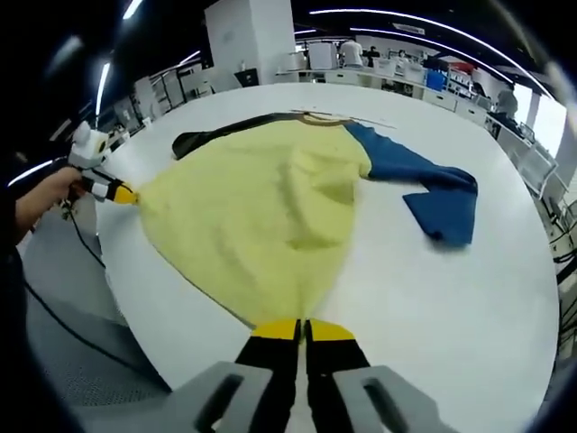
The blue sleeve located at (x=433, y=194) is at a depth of 20.8 centimetres.
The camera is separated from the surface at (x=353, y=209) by 20.5 centimetres.
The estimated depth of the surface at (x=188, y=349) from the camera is 12.3 centimetres.
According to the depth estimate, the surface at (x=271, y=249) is 17.0 centimetres from the camera.
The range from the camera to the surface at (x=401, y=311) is 13.1 centimetres.
